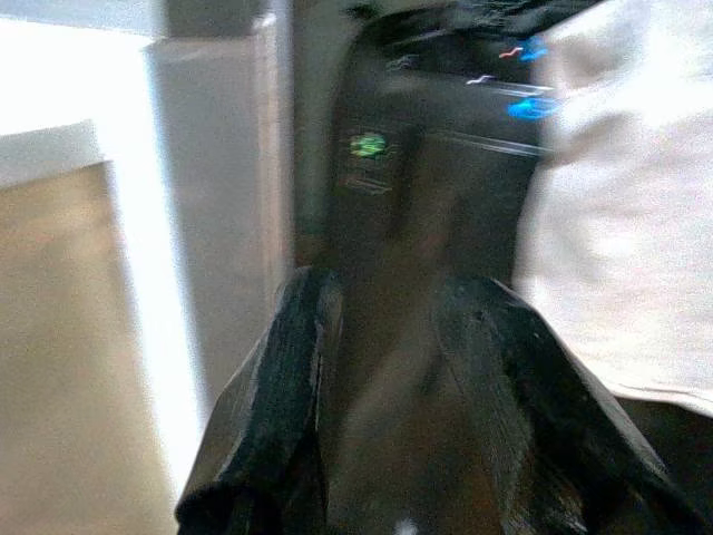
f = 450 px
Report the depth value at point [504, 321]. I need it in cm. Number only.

7.4

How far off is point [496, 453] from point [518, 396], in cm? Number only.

1.4

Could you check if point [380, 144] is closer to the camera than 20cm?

no

